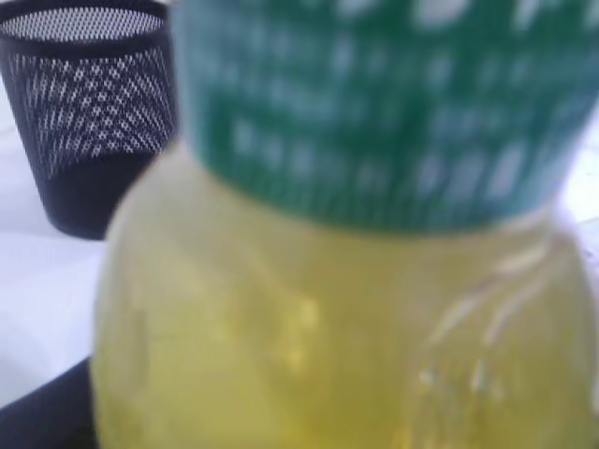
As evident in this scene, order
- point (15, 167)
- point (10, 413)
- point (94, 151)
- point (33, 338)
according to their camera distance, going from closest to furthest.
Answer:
point (10, 413) → point (33, 338) → point (94, 151) → point (15, 167)

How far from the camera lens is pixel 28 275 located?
0.220m

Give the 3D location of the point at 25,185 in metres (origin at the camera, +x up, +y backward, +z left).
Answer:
(0.014, -0.275, 0.162)

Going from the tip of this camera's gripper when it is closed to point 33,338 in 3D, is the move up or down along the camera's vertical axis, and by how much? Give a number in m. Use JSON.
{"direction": "down", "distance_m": 0.022}

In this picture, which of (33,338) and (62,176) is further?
(62,176)

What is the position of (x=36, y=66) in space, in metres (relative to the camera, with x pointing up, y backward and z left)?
(0.059, -0.192, 0.108)

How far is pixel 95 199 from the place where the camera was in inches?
9.24

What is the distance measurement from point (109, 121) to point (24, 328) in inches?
3.79

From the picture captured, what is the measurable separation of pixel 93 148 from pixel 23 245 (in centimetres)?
6.6

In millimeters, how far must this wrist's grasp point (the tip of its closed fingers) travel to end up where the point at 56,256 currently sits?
166

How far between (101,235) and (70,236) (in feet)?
0.055

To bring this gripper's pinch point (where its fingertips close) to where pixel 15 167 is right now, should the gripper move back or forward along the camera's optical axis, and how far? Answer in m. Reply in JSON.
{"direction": "forward", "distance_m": 0.168}

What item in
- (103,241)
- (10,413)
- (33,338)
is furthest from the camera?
(103,241)

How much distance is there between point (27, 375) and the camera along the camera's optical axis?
0.589ft

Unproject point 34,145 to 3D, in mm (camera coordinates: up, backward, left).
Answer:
(30, -221, 126)

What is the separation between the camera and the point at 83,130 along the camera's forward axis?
21.1cm

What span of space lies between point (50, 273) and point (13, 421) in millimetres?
173

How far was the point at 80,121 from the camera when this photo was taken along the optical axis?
208mm

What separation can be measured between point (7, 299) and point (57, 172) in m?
0.063

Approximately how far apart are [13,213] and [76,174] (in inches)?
2.30

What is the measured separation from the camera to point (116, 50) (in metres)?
0.195

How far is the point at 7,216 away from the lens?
252mm

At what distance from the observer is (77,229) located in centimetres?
24.3

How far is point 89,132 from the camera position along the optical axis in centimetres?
21.2

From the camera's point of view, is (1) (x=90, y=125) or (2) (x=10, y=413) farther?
(1) (x=90, y=125)

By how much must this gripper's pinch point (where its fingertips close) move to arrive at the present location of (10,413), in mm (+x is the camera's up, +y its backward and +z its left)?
(1, 51, 46)

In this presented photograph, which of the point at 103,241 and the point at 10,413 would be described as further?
the point at 103,241
